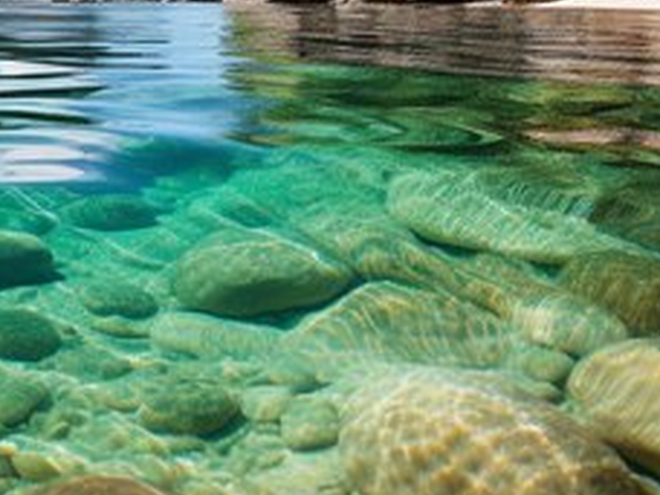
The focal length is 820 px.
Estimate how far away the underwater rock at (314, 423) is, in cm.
216.0
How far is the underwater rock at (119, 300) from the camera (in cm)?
278.1
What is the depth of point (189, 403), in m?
2.193
